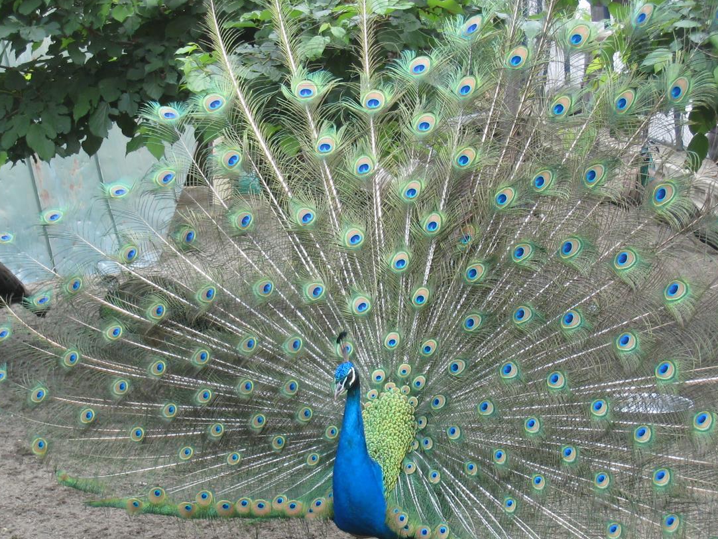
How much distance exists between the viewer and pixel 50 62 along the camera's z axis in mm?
6282

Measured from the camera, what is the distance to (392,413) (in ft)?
12.9

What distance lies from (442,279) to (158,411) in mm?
1413

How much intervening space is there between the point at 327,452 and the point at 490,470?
28.8 inches

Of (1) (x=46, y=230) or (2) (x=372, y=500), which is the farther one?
(1) (x=46, y=230)

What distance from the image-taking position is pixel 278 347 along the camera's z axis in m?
4.21

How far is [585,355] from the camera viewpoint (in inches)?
151

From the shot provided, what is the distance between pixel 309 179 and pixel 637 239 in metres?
1.44

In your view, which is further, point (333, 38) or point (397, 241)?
point (333, 38)

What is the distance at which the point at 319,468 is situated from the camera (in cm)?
412

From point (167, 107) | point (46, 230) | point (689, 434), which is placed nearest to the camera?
point (689, 434)

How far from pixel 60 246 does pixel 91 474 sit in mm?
1204

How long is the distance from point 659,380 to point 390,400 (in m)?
1.07

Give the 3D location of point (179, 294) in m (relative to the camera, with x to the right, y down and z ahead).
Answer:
(-0.81, 0.11, 4.32)

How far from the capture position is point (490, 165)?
4.10 meters

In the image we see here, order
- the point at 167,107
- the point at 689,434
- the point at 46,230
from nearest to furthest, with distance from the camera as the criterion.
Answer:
the point at 689,434 → the point at 167,107 → the point at 46,230

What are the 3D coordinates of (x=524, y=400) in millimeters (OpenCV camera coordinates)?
(676, 534, 3891)

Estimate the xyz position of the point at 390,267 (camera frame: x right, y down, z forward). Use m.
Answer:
(0.14, -0.01, 4.06)

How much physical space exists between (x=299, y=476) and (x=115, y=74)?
3.21 metres

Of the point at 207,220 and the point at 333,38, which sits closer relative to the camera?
the point at 207,220

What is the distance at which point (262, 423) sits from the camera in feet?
13.7

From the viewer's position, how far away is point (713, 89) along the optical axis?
154 inches

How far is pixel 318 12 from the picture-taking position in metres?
5.24
